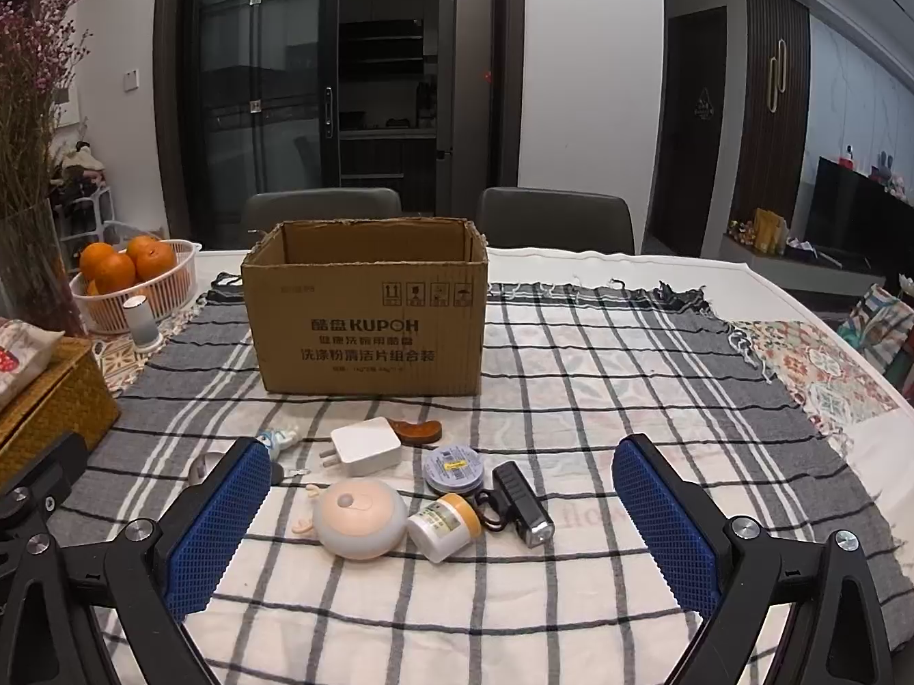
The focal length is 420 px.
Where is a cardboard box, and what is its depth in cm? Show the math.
Position in the image: (352, 306)
Opposite edges: (246, 306), (485, 306)
Size in pixels = 485 - 246 = 239 px
Real size ~ 22.3 cm
Depth = focal length * real size / size in pixels = 420 * 22.3 / 239 = 39.2 cm
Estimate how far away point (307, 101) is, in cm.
149.3
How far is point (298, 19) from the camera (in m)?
1.314
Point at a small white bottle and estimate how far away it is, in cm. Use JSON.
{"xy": [447, 524], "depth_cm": 25.8}
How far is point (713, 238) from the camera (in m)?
2.542
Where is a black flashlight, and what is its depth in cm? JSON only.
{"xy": [511, 500], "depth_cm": 29.2}
